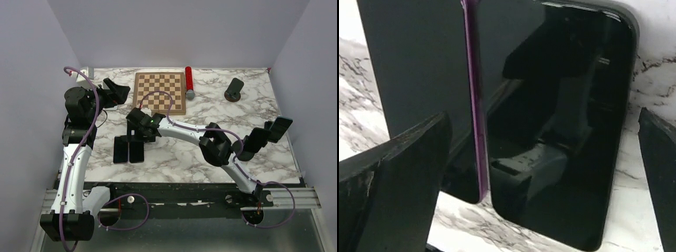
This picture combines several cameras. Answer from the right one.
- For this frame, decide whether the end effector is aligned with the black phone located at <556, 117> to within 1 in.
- yes
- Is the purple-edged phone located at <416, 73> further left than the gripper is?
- yes
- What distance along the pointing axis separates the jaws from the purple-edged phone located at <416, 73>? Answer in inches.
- 1.5 in
